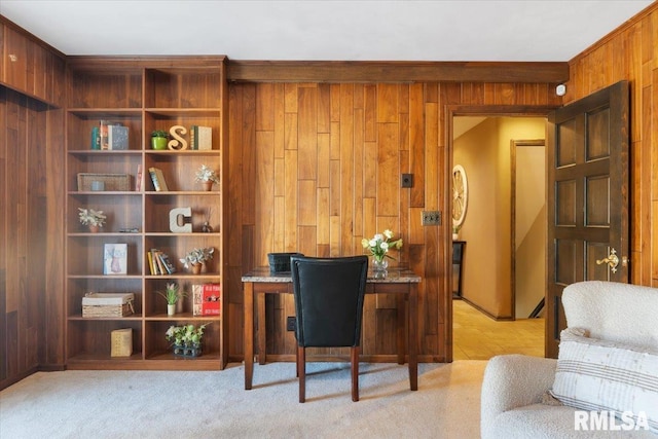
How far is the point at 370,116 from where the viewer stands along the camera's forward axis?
3152mm

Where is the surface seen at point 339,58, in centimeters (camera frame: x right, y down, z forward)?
(9, -130, 298)

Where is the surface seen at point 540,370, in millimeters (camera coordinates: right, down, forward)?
(913, 653, 1601)

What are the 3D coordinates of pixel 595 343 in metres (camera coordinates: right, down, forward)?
(1.12, 0.52, 1.55)

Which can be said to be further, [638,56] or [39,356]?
[39,356]

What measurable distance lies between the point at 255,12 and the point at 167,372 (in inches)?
105

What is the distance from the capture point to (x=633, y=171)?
2.37 metres

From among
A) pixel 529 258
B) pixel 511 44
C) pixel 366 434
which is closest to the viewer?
pixel 366 434

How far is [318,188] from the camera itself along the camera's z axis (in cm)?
315

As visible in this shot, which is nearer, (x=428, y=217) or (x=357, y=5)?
(x=357, y=5)

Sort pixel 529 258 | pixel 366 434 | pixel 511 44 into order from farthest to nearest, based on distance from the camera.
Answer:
pixel 529 258 > pixel 511 44 > pixel 366 434

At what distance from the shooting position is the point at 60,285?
116 inches

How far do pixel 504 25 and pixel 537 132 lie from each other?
2555mm

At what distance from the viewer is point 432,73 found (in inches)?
120

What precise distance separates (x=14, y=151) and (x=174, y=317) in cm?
171

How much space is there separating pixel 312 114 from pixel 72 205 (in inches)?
82.8

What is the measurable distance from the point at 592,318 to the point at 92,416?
280 cm

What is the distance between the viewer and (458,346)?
3.54 m

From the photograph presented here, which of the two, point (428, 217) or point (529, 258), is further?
point (529, 258)

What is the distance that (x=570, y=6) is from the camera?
2.23 m

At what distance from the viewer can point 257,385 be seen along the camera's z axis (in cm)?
269

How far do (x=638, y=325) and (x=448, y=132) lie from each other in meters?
1.99

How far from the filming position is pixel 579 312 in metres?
1.74
